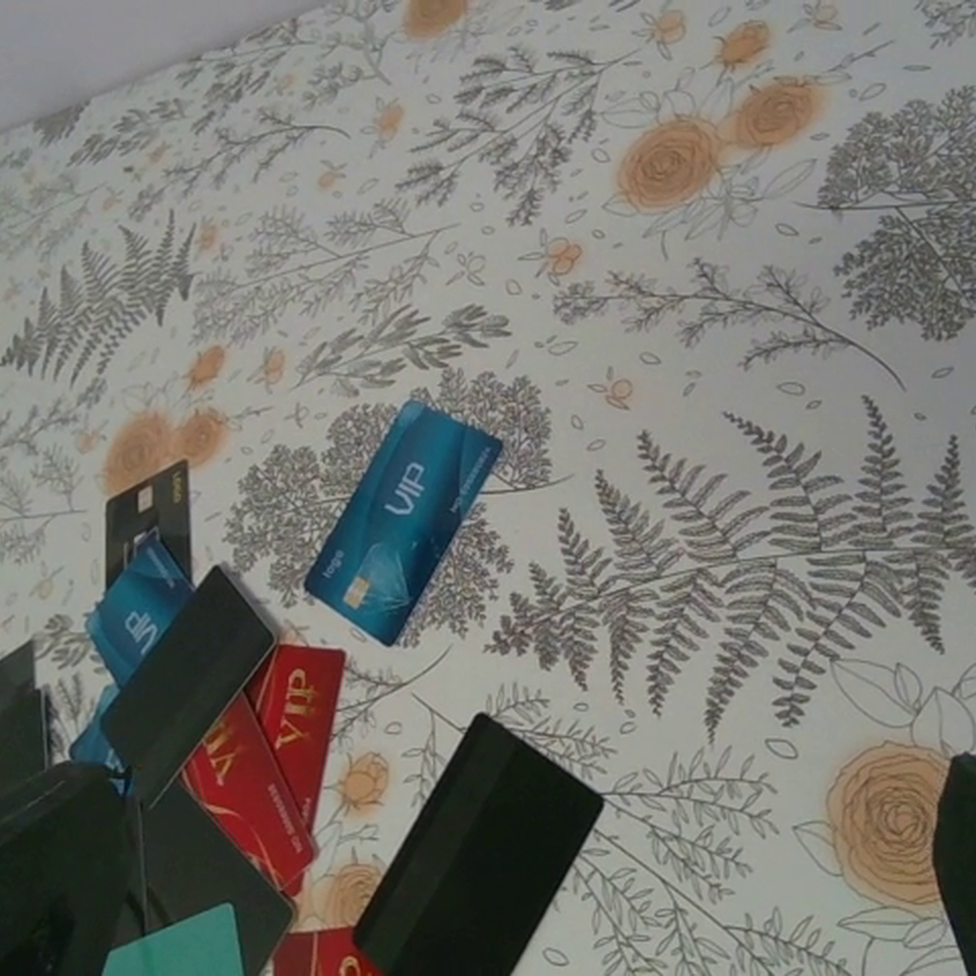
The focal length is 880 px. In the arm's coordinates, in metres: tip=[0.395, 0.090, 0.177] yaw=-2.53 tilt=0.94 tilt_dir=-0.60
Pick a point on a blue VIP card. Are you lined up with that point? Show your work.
Blue VIP card: pixel (432, 466)
Where the gripper would land if lowered vertically: (820, 847)
Gap right in the image ≈ -0.124 m
Gap up in the image ≈ 0.137 m
Image right, in the arm's axes = (cos(yaw), sin(yaw)) = (cos(-2.53), sin(-2.53)) = (-0.819, -0.574)
Image up, in the arm's axes = (-sin(yaw), cos(yaw)) = (0.574, -0.819)
Move = gap right · image right + gap up · image up = -0.124 · (-0.819, -0.574) + 0.137 · (0.574, -0.819) = (0.180, -0.041) m
New position = tip + move = (0.395, 0.090) + (0.180, -0.041) = (0.575, 0.049) m
Distance to move = √(0.180² + (-0.041)²) = 0.185 m
Lined up (within 0.02 m)? 0.185 ≥ 0.02, so no
